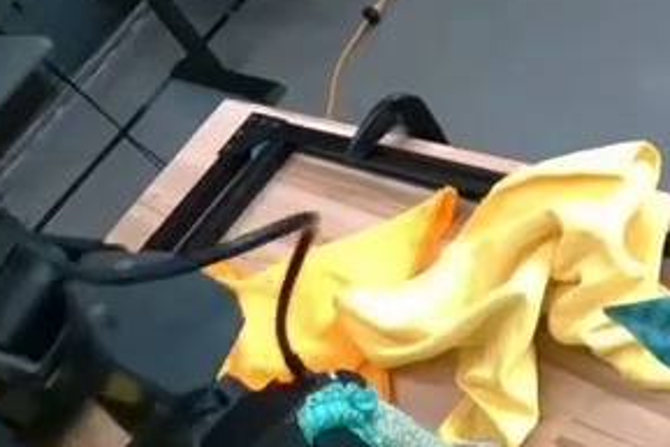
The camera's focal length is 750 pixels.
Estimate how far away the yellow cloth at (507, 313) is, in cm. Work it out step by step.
True size: about 18.6 cm
Opposite edges: (380, 363), (661, 255)
Apparent size = sqrt((661 - 380)^2 + (363 - 255)^2) = 301 px
Distance from the camera = focal length * true size / apparent size = 750 * 18.6 / 301 = 46.3 cm
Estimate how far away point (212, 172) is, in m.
0.822
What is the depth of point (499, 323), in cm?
46.8
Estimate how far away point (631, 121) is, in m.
1.684
